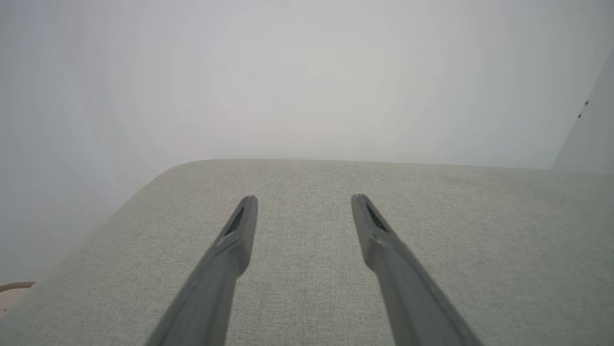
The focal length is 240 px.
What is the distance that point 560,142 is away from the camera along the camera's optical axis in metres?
0.644

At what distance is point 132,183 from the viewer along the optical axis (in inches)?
28.97

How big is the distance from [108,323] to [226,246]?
23.3 centimetres

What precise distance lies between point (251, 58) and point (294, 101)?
14.3cm

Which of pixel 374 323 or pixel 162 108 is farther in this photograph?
pixel 162 108

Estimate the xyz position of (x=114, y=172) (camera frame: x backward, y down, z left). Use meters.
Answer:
(-0.717, 0.023, 0.588)

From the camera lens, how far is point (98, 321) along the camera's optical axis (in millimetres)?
207

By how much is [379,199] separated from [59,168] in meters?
0.898

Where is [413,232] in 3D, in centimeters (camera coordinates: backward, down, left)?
(-29.1, 8.4, -13.3)

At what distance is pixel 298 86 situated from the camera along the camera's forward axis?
59.3 cm

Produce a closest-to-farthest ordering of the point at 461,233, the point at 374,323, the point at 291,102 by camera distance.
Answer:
the point at 374,323
the point at 461,233
the point at 291,102

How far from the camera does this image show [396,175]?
43.0 centimetres

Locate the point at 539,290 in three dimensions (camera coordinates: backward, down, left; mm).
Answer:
(-221, 125, -232)

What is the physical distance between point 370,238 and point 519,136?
31.78 inches

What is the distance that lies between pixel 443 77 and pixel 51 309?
30.54 inches

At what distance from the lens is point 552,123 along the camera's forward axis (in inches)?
24.40

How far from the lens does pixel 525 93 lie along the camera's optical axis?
0.586 meters

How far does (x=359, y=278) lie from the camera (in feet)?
0.787

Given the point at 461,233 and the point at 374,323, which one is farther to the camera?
the point at 461,233

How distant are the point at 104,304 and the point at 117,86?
58.0cm

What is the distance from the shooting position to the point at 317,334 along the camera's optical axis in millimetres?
198

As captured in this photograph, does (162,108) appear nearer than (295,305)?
No

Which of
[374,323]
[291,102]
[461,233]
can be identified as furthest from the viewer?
[291,102]
